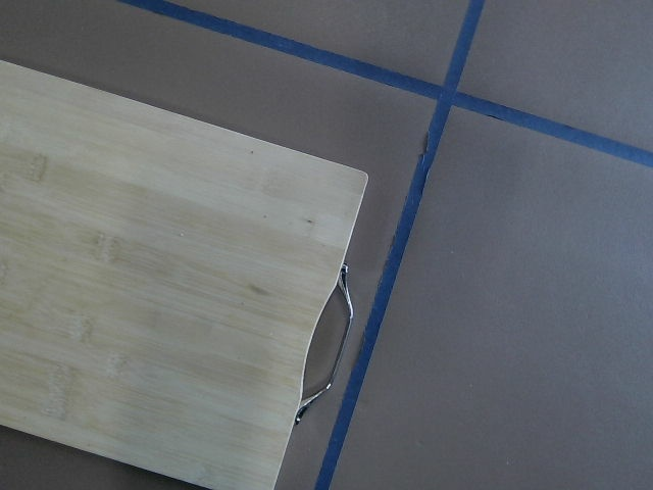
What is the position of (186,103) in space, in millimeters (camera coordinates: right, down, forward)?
(-101, -100, 337)

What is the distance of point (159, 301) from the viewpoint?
1.064 ft

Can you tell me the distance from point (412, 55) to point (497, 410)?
0.263 meters

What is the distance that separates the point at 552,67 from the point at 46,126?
35.9cm

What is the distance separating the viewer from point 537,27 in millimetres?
338

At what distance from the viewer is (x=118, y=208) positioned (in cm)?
32.4

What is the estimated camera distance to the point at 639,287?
34.1 centimetres

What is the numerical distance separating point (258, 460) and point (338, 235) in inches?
6.53

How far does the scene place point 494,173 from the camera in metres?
0.339

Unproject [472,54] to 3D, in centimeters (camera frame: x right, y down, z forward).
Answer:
(10.4, -13.5, 33.8)

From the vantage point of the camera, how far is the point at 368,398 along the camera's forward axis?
340mm

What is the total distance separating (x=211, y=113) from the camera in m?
0.337

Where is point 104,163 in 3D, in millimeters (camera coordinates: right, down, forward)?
(-154, -55, 325)

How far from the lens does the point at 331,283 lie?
0.327 metres

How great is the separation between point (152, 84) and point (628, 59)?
0.342 m

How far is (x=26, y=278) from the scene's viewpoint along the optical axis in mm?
323

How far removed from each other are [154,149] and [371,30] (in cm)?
17.5

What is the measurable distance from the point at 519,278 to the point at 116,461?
0.315 m
